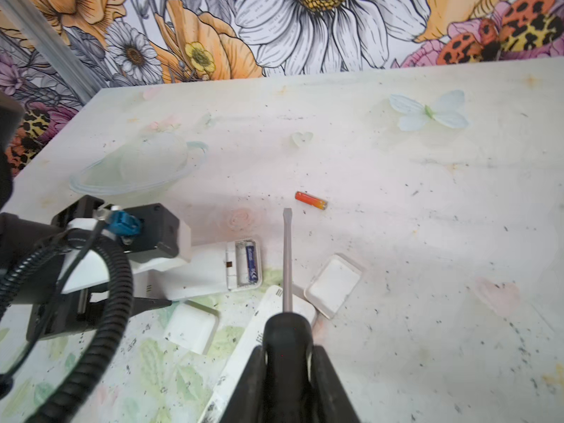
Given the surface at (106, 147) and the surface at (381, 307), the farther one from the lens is the surface at (106, 147).
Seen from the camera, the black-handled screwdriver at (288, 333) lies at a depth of 8.4 cm.
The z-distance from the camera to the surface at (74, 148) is 51.9 cm.
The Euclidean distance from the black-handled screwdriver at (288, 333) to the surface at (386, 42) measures 48.5 cm.
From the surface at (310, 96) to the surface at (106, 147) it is 41.4 cm.
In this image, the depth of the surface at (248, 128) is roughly 42.3 cm.
